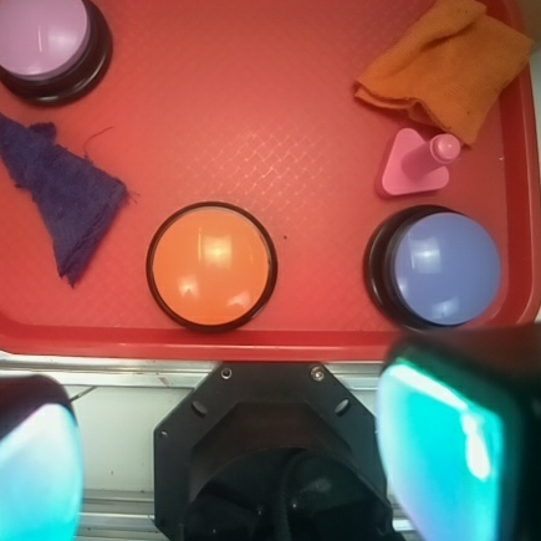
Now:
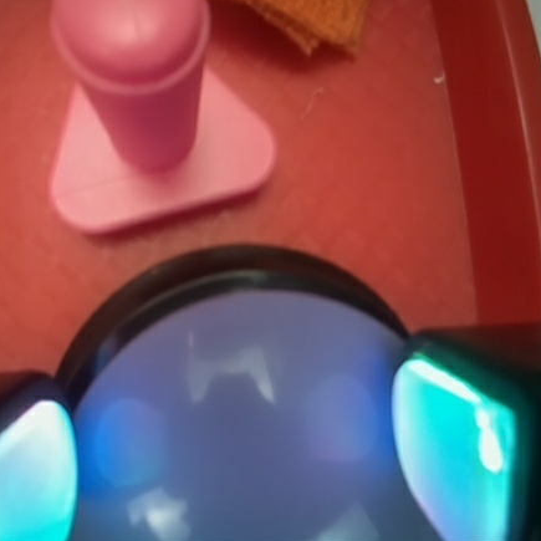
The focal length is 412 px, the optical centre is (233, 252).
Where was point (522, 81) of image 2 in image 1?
[529, 162]
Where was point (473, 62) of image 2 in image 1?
[514, 154]
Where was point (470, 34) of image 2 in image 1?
[514, 144]
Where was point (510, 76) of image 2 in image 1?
[525, 160]
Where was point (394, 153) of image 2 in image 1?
[482, 182]
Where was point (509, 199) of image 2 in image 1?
[521, 202]
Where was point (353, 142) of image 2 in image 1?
[469, 177]
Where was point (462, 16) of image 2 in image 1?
[512, 137]
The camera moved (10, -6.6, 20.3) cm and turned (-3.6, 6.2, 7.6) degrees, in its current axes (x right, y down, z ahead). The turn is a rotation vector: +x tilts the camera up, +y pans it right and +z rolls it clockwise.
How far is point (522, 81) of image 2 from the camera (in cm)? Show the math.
Match in image 1: (529, 162)
Lens distortion: too large to triangulate
Estimated depth: about 9.2 cm
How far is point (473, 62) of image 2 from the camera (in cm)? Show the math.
Match in image 1: (514, 154)
Lens distortion: too large to triangulate
Estimated depth: about 10.0 cm
